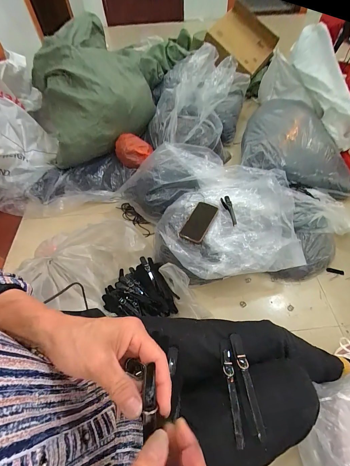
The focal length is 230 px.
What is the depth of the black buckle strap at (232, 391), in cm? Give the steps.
Edges: (224, 347), (241, 449)
True size ≈ 15.4 cm
Size in pixels = sqrt((241 - 224)^2 + (449 - 347)^2) = 103 px
Depth = focal length * true size / size in pixels = 230 * 15.4 / 103 = 34.4 cm
